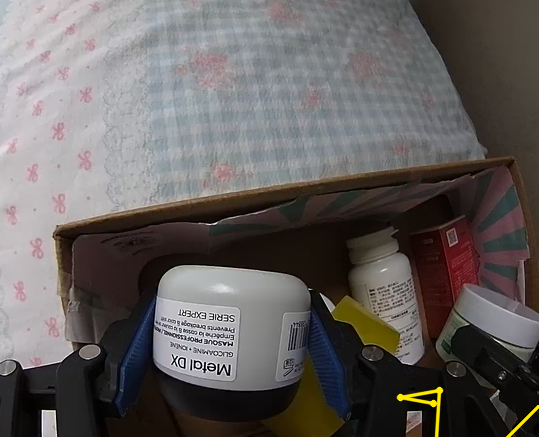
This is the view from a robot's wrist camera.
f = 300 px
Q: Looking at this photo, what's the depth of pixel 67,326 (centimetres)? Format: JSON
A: {"value_cm": 9.1}
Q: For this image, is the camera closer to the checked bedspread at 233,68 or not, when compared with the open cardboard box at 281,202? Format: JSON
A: {"value": false}
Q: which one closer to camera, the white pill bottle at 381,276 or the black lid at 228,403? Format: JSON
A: {"value": "black lid"}
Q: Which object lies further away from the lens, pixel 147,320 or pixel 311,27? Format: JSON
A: {"value": "pixel 311,27"}
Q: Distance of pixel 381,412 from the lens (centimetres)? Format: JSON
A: {"value_cm": 5.8}
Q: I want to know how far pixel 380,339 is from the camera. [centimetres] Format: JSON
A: {"value_cm": 14.6}
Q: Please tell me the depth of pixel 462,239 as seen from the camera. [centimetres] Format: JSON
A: {"value_cm": 22.2}
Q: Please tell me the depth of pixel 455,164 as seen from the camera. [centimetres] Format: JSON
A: {"value_cm": 15.7}
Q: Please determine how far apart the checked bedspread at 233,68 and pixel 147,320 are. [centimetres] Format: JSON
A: {"value_cm": 22.5}
